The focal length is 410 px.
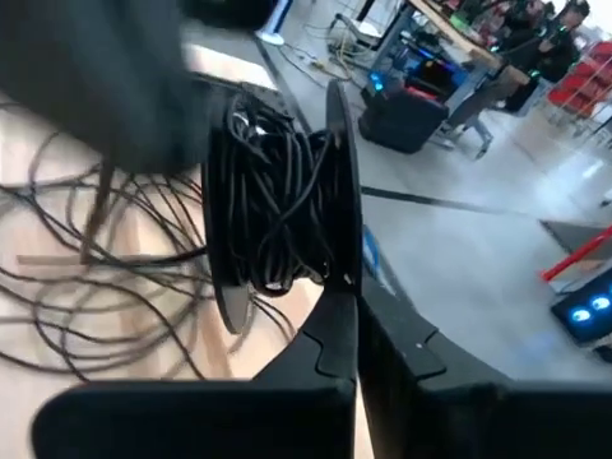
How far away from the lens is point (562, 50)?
300.6cm

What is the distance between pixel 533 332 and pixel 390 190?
1.062 m

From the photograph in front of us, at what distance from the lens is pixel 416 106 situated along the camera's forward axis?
262.8cm

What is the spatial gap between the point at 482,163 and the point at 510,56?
3.010ft

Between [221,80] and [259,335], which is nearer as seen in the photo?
[259,335]

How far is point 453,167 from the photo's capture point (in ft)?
10.310

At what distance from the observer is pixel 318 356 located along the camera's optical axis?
0.064 meters

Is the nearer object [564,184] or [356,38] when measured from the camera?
[356,38]

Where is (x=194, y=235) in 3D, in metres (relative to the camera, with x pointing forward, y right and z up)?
(0.337, -0.091, -0.005)

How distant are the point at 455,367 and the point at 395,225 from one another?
2.129 metres

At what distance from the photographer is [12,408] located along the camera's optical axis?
0.667 feet

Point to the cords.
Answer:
[276,203]

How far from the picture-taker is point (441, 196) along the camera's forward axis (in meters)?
2.673

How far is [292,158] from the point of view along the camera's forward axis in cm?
11.5

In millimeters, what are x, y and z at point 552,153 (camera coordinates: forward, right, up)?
(4959, 3030, 931)

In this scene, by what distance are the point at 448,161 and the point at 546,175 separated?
178.3cm

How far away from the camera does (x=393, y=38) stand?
10.884ft
